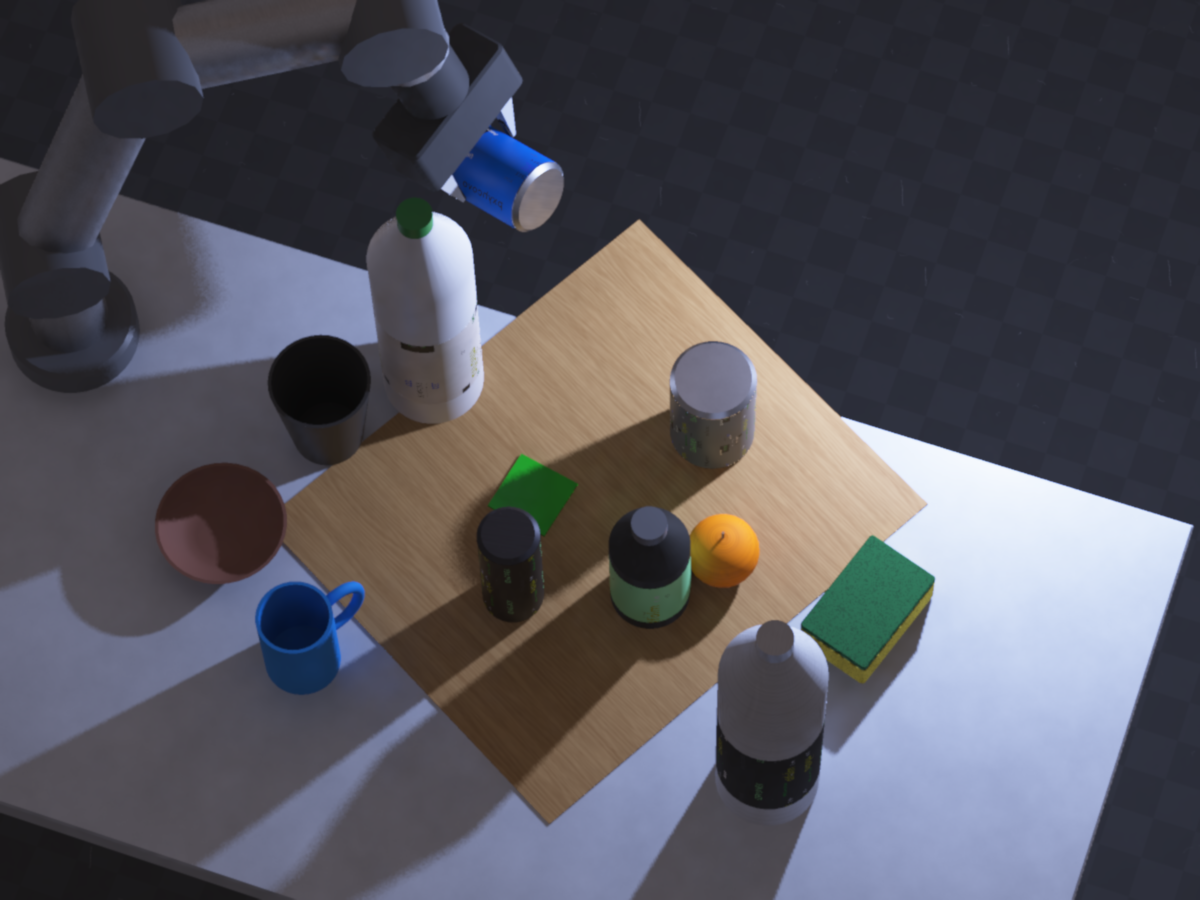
What depth does the camera see the bottle at (426, 314) at, in metres? Answer in a sentence.
It's roughly 3.59 meters from the lens.
Find the real distance, not the image one, between the sponge at (868, 608) and the tile at (534, 491). Report lengths in metres. Answer in a sentence.
I'd say 0.31 meters.
distance camera the spot at pixel (256, 477)
Report lengths in metres. Tell me briefly.
Somewhere near 3.74 meters.
How far apart, point to point, are the bottle at (426, 314) and the spot at pixel (304, 697), in metres? Tell me briefly.
roughly 0.35 meters
Any idea how far the spot at pixel (9, 281) is from the spot at pixel (482, 148), in metres? Answer in a sentence.
I get 0.42 meters.
What depth does the camera see the tile at (534, 491) at, in metres? Tell me briefly.
Somewhere near 3.75 meters.
How far back from the lens is the sponge at (868, 608), in metres? Tell me briefly.
Depth: 3.66 meters.
For this image, determine the depth of the spot at pixel (304, 697). Report lengths in metres. Answer in a sentence.
I'd estimate 3.68 meters.
